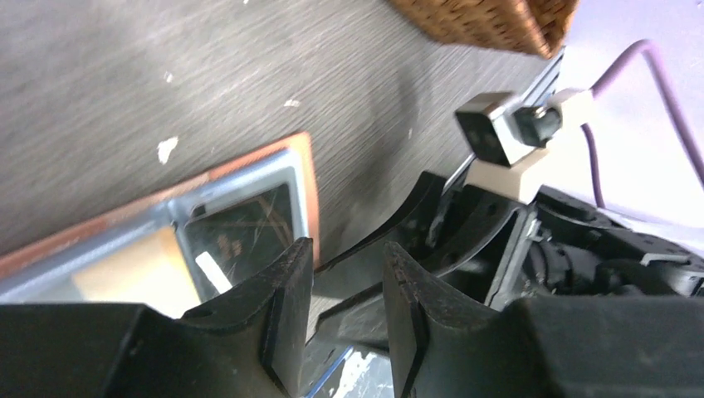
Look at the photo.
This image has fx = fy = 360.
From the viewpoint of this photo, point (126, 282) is 141 millimetres away.
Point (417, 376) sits 72 millimetres from the camera.
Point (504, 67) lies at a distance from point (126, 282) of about 385 millimetres.
